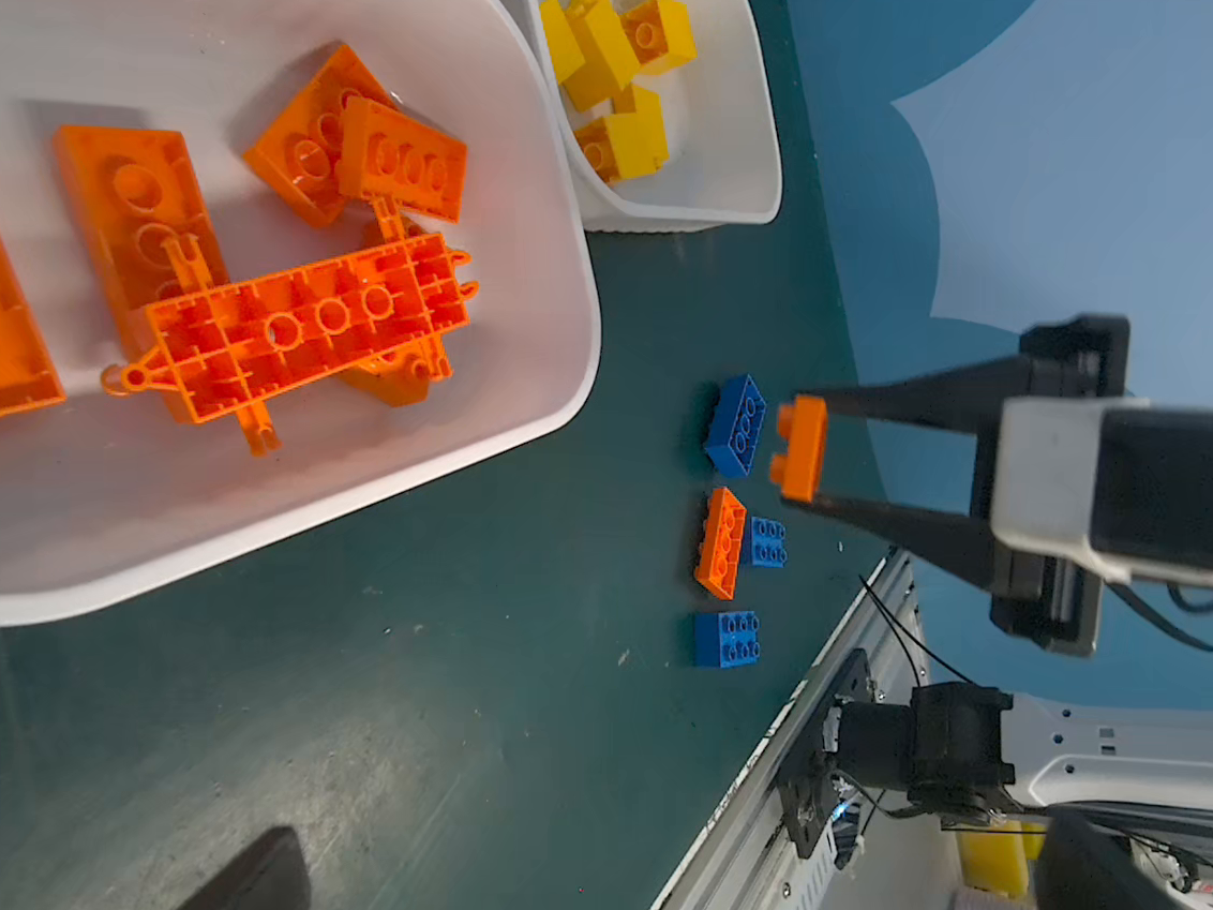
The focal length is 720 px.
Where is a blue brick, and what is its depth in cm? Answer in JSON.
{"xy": [739, 408], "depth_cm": 50.3}
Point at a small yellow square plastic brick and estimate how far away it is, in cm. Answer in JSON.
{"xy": [661, 33], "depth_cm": 43.8}
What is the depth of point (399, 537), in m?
0.288
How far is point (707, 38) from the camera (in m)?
0.486
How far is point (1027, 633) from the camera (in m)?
0.232
